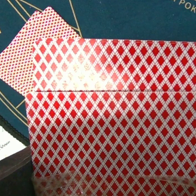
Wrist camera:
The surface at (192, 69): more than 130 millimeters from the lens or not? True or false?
False
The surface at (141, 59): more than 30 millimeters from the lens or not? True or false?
True
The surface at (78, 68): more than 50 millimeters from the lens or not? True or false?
True
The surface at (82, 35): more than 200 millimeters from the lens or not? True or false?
True
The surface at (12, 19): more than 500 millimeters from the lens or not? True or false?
False
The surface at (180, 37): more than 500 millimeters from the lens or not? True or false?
False
